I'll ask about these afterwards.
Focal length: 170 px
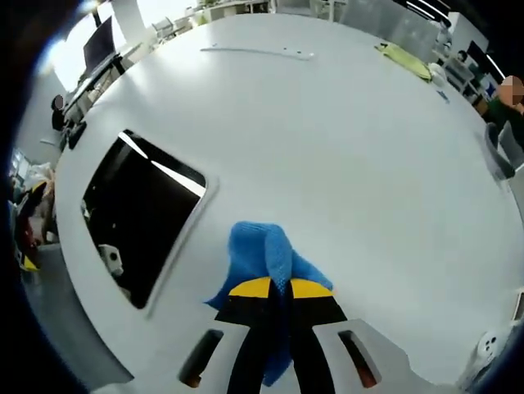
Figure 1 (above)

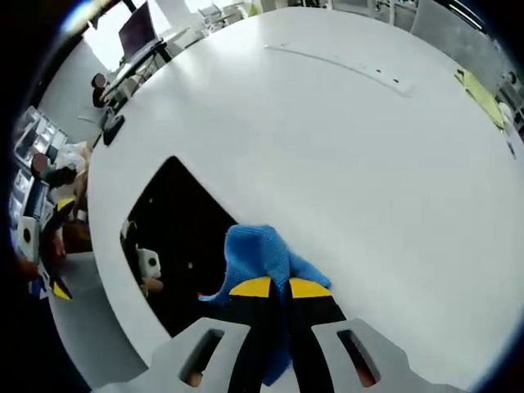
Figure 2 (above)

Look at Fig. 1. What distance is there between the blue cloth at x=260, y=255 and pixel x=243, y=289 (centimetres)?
3.2cm
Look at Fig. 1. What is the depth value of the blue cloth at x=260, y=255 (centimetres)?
11.7cm
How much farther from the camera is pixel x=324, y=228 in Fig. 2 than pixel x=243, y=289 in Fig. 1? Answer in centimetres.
4.9cm
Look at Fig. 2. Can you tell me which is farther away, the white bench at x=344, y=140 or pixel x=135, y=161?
pixel x=135, y=161
